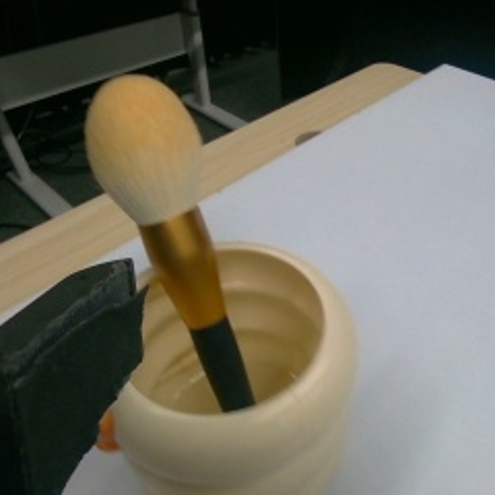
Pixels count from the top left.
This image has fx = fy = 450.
the gold ferrule at x=176, y=240 aperture needed (centimeters): 2.2
the makeup brush at x=139, y=128 depth value (centimeters): 15.1
3D distance between the gold ferrule at x=176, y=240 and the makeup brush at x=139, y=128 (centimeters): 4.0
the gold ferrule at x=176, y=240 length (centimeters): 4.4
